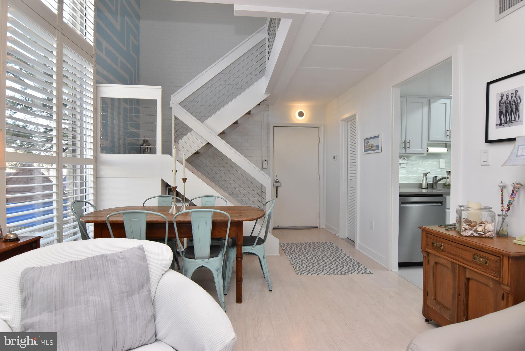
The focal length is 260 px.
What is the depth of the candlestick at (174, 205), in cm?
256.2
